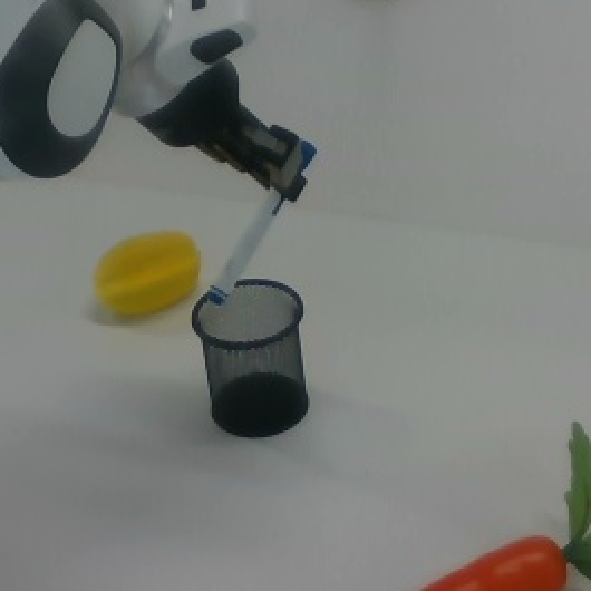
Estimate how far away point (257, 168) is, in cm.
98.9
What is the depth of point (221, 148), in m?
0.961
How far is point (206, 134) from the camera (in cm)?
93.0
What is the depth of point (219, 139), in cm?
96.1
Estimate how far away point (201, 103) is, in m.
0.911
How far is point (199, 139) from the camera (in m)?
0.932
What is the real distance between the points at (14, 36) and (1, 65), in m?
0.020
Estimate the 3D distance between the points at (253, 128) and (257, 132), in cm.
0.5
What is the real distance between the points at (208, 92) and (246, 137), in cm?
5.2
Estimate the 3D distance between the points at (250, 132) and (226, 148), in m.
0.027
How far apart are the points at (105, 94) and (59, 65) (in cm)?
4.2
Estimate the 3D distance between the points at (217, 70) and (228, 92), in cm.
1.8
